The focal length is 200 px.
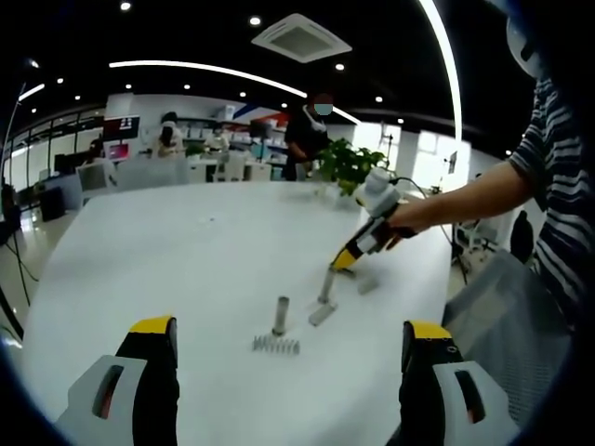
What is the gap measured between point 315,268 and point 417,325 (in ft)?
0.972

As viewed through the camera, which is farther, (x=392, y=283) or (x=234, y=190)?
(x=234, y=190)

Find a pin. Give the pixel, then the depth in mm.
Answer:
[281,316], 205 mm

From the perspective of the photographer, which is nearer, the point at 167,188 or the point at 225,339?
the point at 225,339

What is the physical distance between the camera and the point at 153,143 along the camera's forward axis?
1.707m

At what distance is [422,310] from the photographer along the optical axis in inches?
10.94

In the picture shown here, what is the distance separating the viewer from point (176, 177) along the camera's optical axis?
1.016 m

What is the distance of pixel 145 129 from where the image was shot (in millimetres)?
3257

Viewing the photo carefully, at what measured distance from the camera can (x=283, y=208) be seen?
752mm

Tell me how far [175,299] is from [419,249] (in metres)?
0.665

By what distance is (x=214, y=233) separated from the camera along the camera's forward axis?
459mm

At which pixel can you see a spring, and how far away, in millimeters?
(275,344), 205 millimeters

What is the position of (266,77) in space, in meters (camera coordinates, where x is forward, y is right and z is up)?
(3.620, -0.653, 3.640)

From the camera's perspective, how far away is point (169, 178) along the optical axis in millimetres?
983

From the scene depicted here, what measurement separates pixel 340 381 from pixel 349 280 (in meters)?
0.212

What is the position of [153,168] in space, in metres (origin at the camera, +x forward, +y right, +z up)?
(0.899, -0.817, 0.362)

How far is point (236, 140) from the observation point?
4.686 metres

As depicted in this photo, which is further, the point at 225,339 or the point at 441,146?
the point at 441,146

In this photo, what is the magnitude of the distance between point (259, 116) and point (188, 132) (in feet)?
6.655
